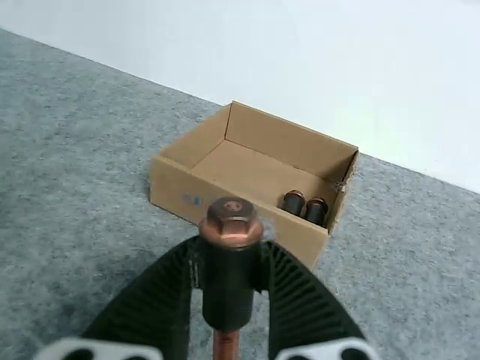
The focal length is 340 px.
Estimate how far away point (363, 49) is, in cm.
39.9
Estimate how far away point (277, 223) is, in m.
0.251
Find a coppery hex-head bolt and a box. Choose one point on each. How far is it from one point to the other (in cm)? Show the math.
Coppery hex-head bolt: pixel (232, 224), depth ≈ 10.8 cm
Box: pixel (245, 153), depth ≈ 39.4 cm
Offset across the image ≈ 4.6 cm
Depth offset = 39.4 − 10.8 = 28.6 cm
Total distance = √(offset across the image² + depth offset²) = √(4.6² + 28.6²) = 29.0 cm
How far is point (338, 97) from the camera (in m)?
0.434
